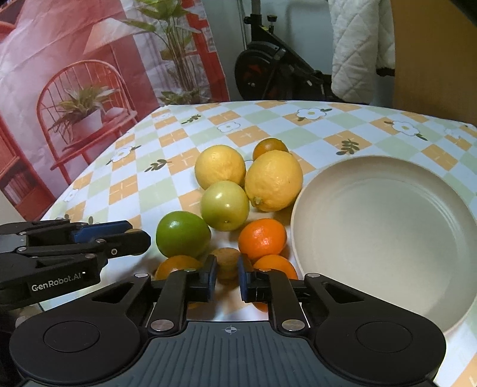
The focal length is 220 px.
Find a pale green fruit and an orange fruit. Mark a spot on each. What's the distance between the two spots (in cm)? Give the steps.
Pale green fruit: at (224, 205), depth ≈ 20.0 cm
Orange fruit: at (175, 264), depth ≈ 14.6 cm
Offset in the image plane ≈ 5.2 cm
Depth offset = 20.0 - 14.6 = 5.4 cm
Total distance = √(offset in the image plane² + depth offset²) = √(5.2² + 5.4²) = 7.5 cm
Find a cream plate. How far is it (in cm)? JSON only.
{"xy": [387, 238], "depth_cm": 16.7}
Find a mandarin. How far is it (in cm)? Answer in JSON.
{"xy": [262, 238], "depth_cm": 17.5}
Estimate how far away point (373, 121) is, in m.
0.311
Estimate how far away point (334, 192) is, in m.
0.213
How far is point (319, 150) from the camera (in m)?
0.284
